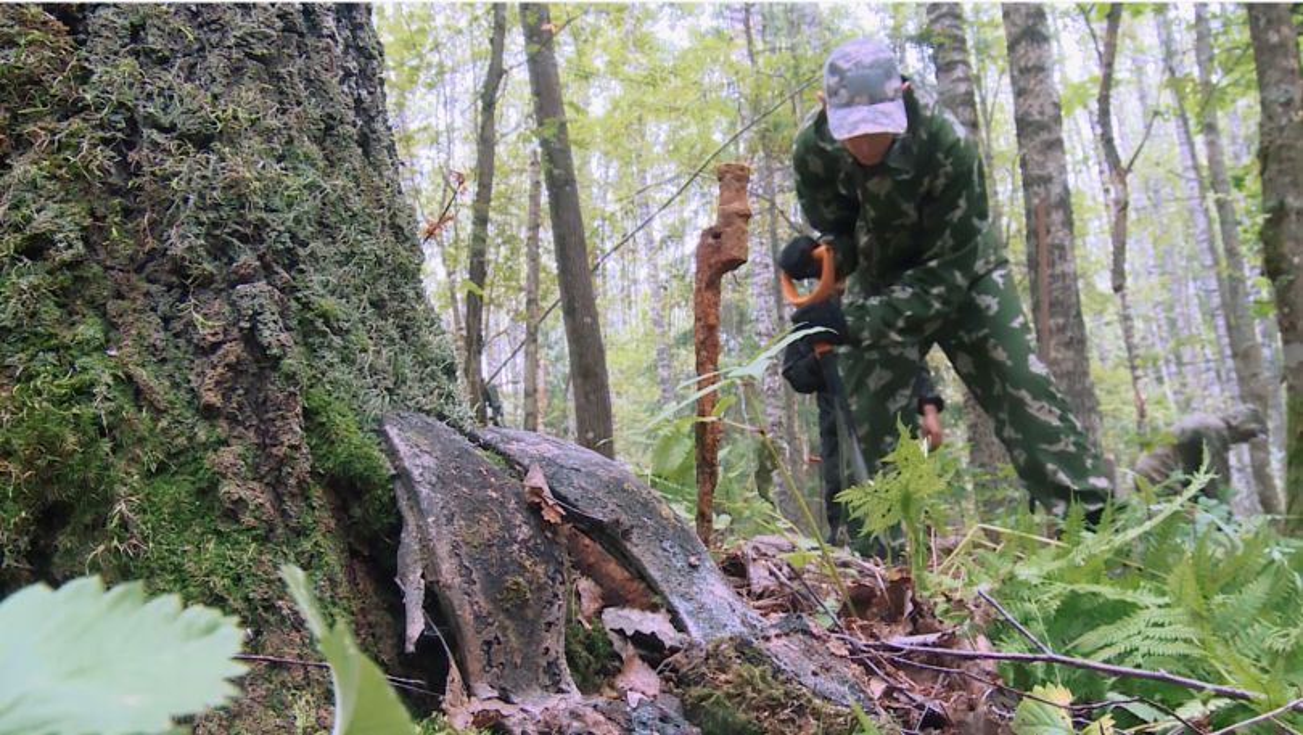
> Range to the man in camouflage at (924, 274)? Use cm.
236.7cm
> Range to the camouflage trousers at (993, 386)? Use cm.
243.0cm
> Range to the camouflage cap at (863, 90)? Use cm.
223.7cm
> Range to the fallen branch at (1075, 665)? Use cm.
110.6cm
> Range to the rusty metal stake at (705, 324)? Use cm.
136.5cm
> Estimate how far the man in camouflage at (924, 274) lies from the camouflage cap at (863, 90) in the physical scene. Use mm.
439mm
